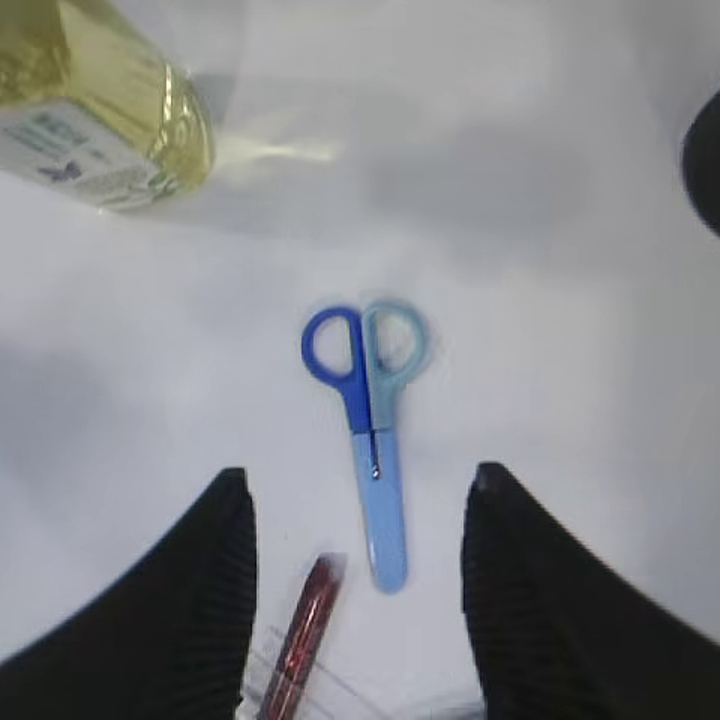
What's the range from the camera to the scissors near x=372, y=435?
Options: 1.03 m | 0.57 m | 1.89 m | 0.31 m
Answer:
0.31 m
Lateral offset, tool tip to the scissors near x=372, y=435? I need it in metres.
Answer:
Right by 0.01 m
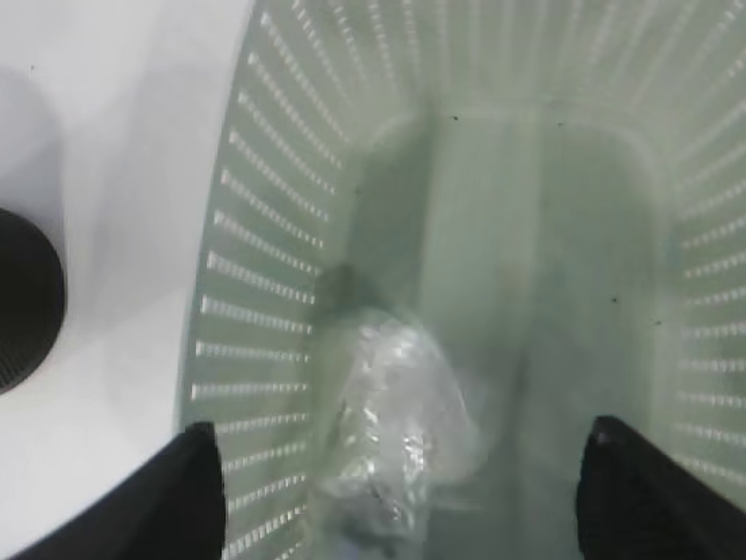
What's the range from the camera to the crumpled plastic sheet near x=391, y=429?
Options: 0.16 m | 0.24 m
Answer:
0.24 m
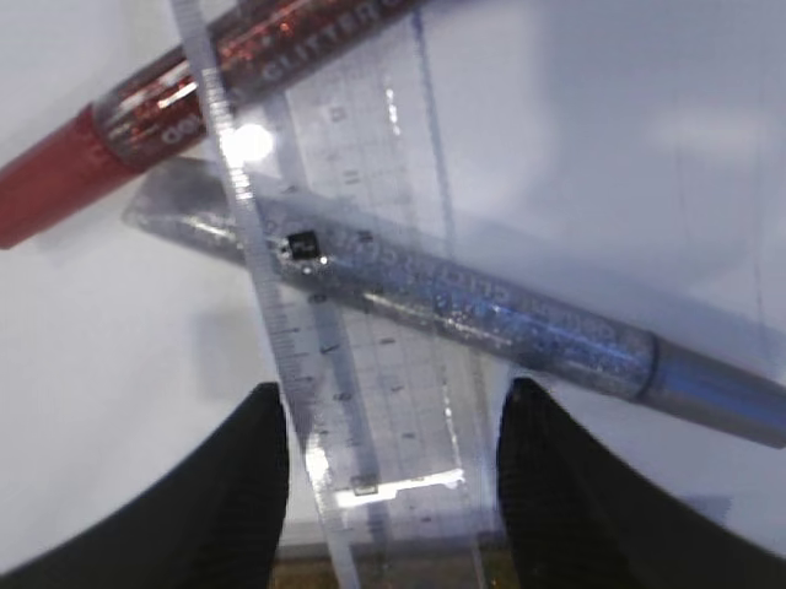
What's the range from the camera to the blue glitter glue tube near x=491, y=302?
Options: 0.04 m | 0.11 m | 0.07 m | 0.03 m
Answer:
0.11 m
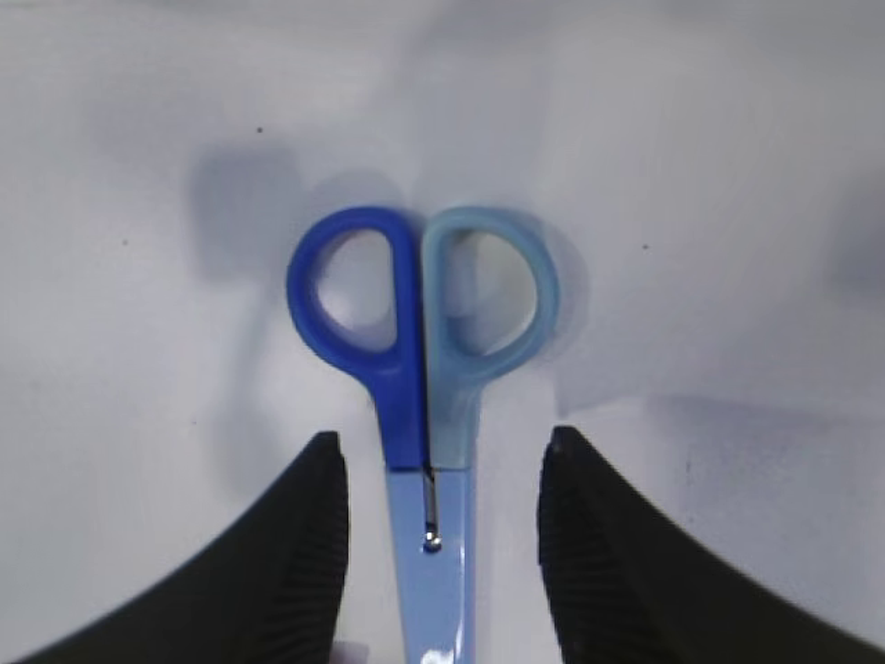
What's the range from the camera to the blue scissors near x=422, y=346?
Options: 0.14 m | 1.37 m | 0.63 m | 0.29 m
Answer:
0.14 m
